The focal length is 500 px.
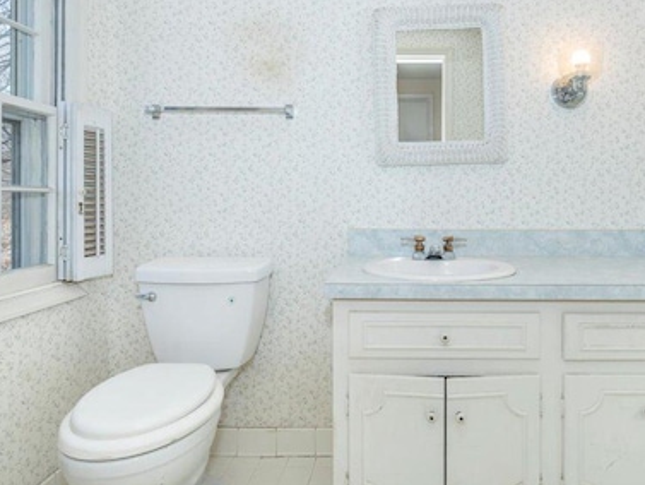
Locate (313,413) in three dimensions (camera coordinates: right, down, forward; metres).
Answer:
(-0.02, 0.70, 2.19)

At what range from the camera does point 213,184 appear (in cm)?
214

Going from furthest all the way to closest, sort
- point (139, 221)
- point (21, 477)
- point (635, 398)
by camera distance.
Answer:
point (139, 221) → point (21, 477) → point (635, 398)

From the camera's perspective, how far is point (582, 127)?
187cm

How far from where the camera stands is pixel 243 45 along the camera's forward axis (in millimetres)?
2070

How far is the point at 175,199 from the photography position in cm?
217

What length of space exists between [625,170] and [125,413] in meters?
1.92

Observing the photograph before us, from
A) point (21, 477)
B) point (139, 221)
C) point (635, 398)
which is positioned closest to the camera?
point (635, 398)

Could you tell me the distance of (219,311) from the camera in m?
1.92

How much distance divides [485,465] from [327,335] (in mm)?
850

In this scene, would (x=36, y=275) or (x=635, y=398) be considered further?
(x=36, y=275)

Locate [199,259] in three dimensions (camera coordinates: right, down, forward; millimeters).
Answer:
(-466, 59, 2081)

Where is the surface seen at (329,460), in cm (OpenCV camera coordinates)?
(5, 89, 218)

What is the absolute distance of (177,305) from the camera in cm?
193

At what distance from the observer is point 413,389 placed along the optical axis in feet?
4.83

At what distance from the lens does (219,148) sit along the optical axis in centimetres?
212

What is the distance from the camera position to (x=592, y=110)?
186 centimetres

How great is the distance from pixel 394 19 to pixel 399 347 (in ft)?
4.15

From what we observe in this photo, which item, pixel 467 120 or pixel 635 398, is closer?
pixel 635 398

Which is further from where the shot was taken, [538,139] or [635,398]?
[538,139]

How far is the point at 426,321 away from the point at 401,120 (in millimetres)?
867

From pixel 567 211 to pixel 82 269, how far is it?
72.5 inches

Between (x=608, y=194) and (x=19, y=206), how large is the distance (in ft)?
7.17
